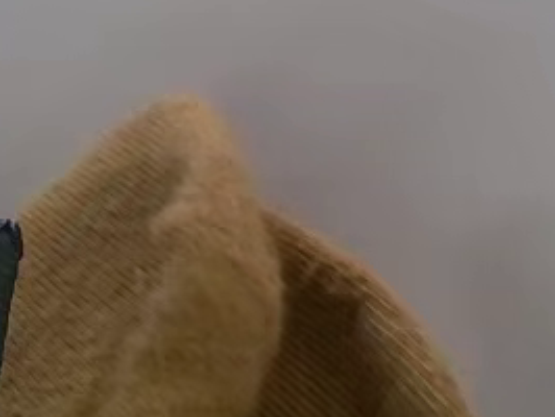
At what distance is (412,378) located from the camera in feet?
0.335

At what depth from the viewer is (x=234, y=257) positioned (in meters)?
0.097

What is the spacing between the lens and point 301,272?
11.2 centimetres

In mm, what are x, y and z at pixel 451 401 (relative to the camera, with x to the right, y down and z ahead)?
(21, 23, 101)

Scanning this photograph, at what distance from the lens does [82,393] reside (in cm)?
9.5

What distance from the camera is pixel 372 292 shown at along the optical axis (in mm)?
108

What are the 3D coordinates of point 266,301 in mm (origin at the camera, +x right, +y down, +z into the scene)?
(-1, 11, 98)

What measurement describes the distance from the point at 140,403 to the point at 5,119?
9.0cm

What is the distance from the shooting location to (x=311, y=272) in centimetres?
11.1

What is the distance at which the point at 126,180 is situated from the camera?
0.113 metres

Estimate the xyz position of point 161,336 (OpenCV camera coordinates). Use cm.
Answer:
(-1.3, 1.4, 9.3)

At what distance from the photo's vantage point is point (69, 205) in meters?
0.113

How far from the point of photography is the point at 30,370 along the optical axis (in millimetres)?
100
